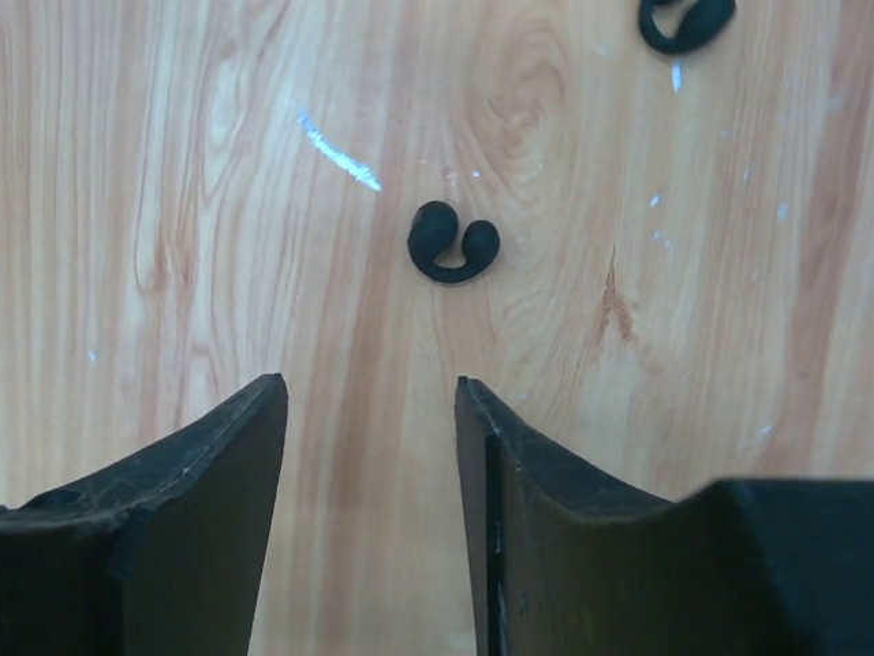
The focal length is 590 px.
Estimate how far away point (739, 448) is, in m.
0.19
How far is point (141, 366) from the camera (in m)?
0.19
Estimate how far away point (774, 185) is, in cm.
18.2
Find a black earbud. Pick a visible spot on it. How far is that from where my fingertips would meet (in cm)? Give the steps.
Where the fingertips would meet: pixel (365, 395), depth ≈ 14.9 cm
Black earbud: pixel (432, 235), depth ≈ 17.3 cm
Forward = object depth - fingertip depth = 17.3 - 14.9 = 2.4 cm
Right of the fingertips ≈ 1.9 cm
Down from the fingertips ≈ -4.4 cm
Distance = sqrt(forward^2 + right^2 + down^2) = sqrt(2.4^2 + 1.9^2 + (-4.4)^2) = 5.4 cm
